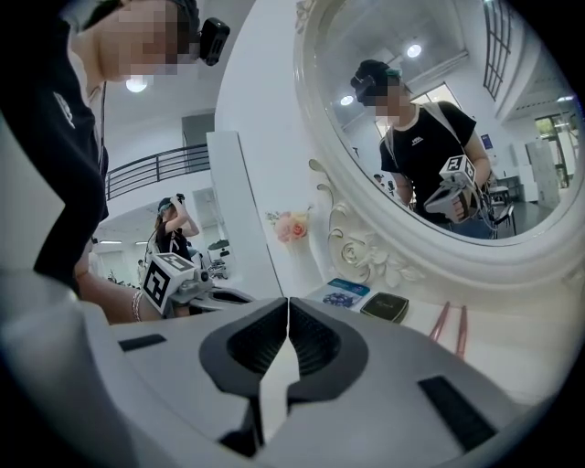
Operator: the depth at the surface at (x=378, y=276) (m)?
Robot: Roughly 0.245 m
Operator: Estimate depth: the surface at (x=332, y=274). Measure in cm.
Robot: Roughly 37.3 cm
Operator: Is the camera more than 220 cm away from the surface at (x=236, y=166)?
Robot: No
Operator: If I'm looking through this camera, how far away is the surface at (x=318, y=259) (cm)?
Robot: Roughly 42.3 cm
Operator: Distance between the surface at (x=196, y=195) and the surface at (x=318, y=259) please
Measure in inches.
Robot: Roughly 135.8 in
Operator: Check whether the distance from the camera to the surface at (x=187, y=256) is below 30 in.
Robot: No
